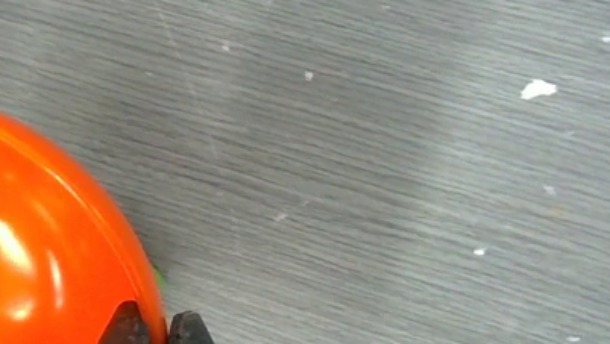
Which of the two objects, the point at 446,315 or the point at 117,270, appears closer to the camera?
the point at 117,270

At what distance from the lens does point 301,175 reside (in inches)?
10.58

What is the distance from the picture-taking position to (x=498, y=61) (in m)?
0.264

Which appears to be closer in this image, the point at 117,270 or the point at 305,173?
the point at 117,270

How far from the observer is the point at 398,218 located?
27.0cm

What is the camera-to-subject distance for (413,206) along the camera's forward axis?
0.269 metres

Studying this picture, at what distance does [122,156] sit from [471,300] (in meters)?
0.152

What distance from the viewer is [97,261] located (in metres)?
0.139

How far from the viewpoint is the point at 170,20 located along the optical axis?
265 mm

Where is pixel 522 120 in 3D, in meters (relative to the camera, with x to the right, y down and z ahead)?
(0.078, -0.018, 0.265)

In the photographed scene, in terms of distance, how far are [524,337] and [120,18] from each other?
0.204 meters

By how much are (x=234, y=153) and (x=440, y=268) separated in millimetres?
93

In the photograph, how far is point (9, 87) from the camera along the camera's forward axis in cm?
26.8

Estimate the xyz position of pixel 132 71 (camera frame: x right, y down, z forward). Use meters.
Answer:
(-0.071, -0.041, 0.267)

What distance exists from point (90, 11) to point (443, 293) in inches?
7.18

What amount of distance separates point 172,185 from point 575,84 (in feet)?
0.509

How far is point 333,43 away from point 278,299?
0.342 feet

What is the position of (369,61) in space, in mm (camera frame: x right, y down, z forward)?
(23, -41, 265)

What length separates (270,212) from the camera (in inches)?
10.64

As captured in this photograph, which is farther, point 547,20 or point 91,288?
point 547,20

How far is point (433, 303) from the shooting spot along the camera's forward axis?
27.2 centimetres
